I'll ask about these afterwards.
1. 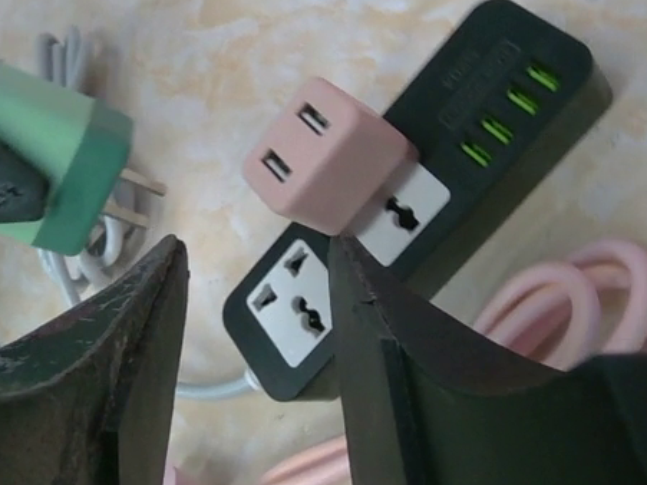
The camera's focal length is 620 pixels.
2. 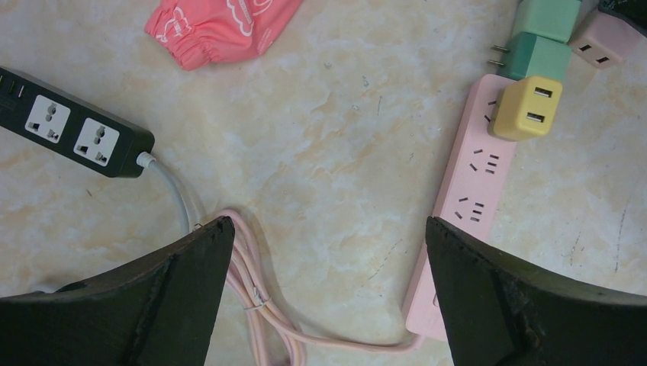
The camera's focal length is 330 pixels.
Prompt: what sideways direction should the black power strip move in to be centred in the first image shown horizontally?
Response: Left.

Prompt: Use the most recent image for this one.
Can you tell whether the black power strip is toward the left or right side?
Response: Left.

